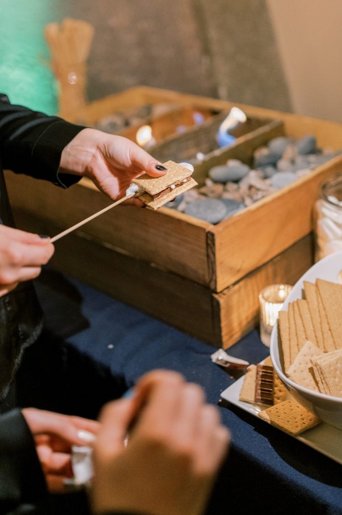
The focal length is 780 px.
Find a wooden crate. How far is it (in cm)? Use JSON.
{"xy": [169, 285], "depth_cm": 124.2}
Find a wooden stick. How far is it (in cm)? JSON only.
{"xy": [87, 220], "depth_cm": 97.5}
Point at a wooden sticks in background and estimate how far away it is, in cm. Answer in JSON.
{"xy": [70, 60], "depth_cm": 169.2}
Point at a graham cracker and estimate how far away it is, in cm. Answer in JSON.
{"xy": [314, 312], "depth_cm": 105.8}
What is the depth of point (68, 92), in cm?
173.2
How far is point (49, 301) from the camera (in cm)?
137.8
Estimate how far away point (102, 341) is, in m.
1.259
